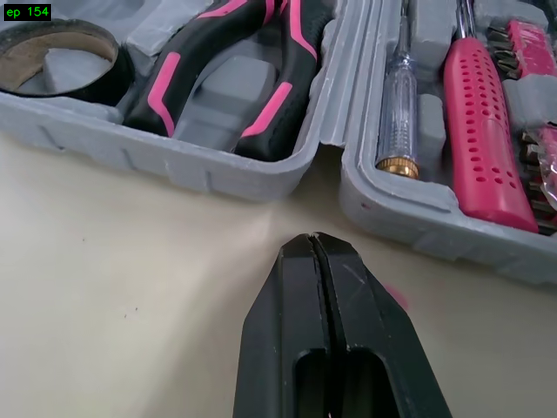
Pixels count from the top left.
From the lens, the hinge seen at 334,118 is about 10 cm away.
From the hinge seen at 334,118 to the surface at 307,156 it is 2 cm.
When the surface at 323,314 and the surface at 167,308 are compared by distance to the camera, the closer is the surface at 323,314.
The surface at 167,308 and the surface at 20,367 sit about 3 cm from each other.
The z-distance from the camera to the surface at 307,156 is 9 cm.
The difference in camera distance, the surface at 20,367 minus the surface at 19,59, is -3 cm.
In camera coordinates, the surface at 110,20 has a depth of 13 cm.
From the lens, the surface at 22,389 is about 7 cm away.
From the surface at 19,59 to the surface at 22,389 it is 10 cm.
